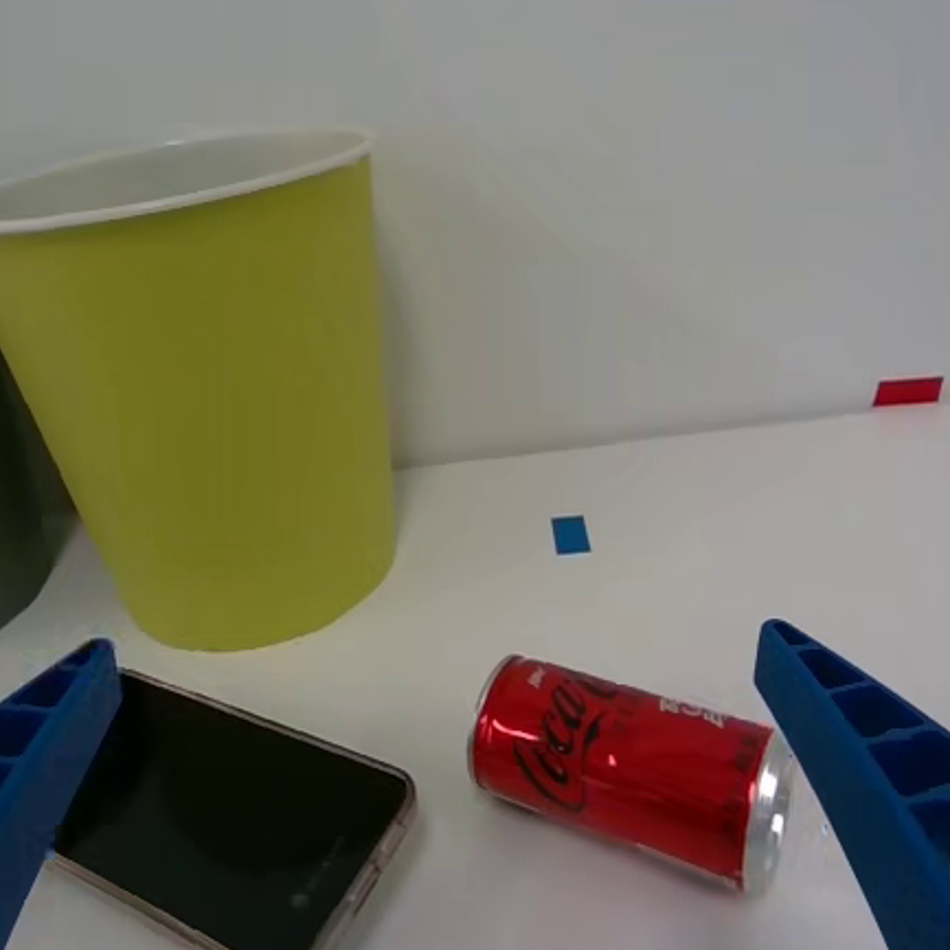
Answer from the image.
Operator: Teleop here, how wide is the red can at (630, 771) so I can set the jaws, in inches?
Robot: about 2.0 inches
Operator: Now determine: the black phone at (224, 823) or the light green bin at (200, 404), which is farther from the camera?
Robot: the light green bin
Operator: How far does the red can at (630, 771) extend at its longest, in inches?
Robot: about 4.2 inches
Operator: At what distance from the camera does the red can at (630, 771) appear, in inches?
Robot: about 11.3 inches
